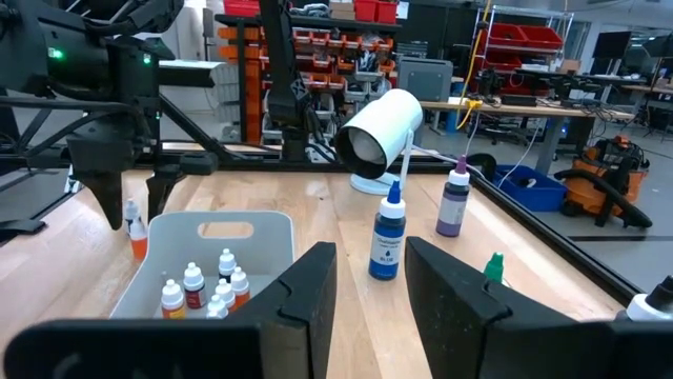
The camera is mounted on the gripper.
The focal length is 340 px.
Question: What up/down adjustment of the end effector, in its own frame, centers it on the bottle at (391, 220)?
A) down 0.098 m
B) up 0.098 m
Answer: A

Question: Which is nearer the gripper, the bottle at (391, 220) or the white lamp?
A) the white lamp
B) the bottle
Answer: B

